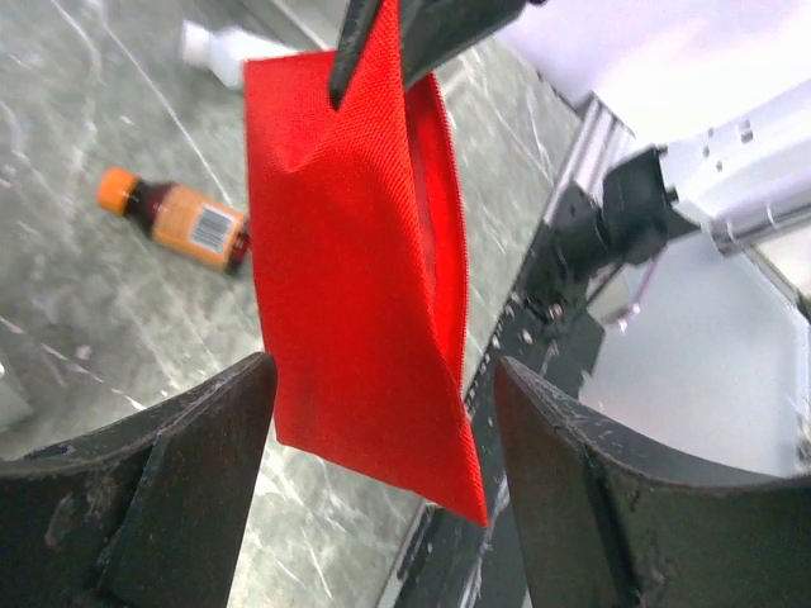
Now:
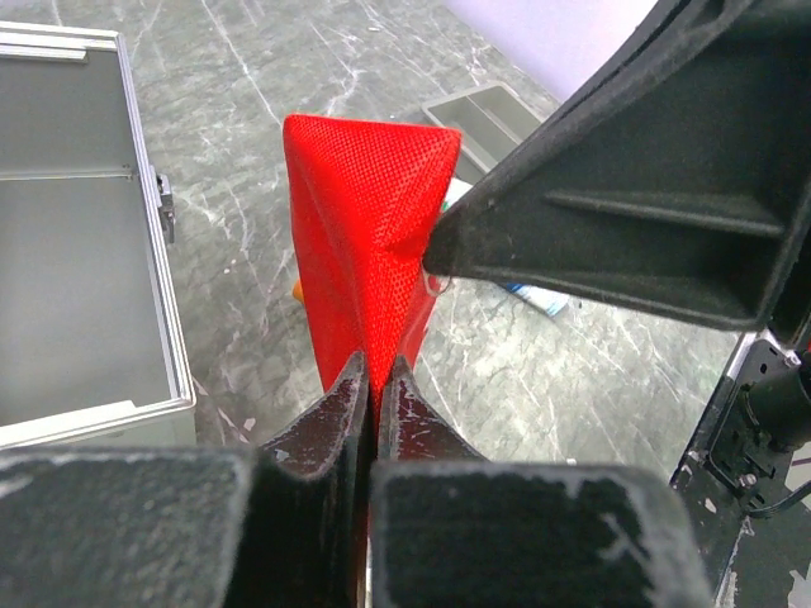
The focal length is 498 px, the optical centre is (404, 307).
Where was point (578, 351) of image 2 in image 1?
hidden
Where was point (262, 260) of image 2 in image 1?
[50, 164]
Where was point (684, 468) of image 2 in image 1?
[508, 310]
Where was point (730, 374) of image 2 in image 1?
[547, 220]
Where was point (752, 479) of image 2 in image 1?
[558, 309]
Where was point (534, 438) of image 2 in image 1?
hidden
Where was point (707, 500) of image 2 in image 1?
[526, 334]
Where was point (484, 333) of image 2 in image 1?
hidden
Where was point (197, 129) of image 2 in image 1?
out of view
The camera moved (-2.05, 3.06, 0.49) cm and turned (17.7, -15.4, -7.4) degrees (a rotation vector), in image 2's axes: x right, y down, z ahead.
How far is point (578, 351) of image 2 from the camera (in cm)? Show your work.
Same point in image 1: hidden, so can't triangulate
Depth ≈ 44.8 cm
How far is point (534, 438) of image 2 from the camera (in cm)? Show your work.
Same point in image 1: hidden, so can't triangulate
Depth ≈ 38.6 cm
